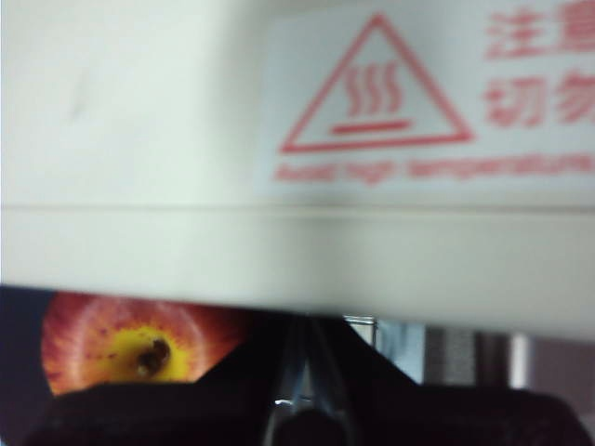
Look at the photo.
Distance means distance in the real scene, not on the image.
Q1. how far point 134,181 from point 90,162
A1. 0.009 m.

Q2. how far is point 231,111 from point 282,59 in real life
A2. 0.011 m.

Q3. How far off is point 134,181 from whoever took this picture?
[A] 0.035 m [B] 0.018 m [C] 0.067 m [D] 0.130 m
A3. C

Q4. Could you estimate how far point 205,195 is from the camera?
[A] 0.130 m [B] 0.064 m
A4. B

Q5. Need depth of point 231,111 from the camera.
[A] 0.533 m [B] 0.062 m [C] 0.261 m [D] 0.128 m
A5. B

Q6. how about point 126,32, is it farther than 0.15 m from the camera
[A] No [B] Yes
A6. A

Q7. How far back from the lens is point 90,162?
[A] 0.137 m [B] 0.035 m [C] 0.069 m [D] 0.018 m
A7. C

